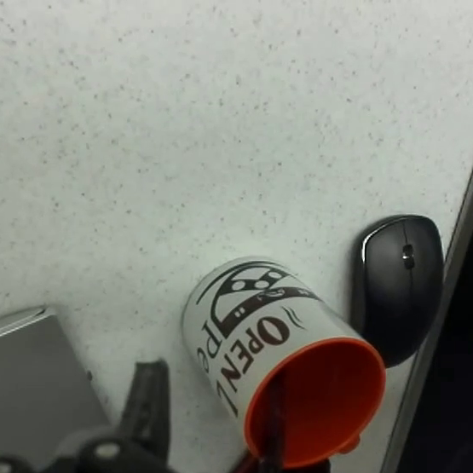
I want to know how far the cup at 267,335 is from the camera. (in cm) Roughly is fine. 31 cm
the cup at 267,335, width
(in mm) 77 mm
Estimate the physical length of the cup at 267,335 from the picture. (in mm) 125 mm
